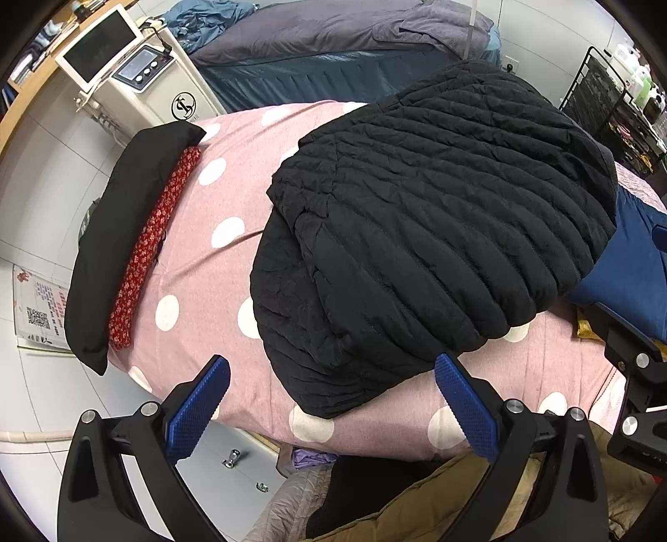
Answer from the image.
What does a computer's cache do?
It keeps frequently used data close at hand so it can be accessed faster.
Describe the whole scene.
A puffy black quilted item lies on a bed with a pink dotted cover, next to a black pillow and a red patterned one. Behind it are another bed with grey and blue bedding, a pale machine with a screen, and a black rack of bottles. Black gripper parts with blue pads reach in from the bottom and right, above someone's clothing at the lower edge.
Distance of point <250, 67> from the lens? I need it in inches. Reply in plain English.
About 36.7 inches from the camera.
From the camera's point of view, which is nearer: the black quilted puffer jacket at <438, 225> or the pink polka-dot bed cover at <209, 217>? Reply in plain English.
I'd say the black quilted puffer jacket.
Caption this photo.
A robot's-eye view of a black quilted item lying on a pink polka-dot bed.
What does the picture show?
It shows a dark quilted item spread on a pink bed with pale dots, seen from above gripper jaws with blue pads.
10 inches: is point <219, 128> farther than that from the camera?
yes
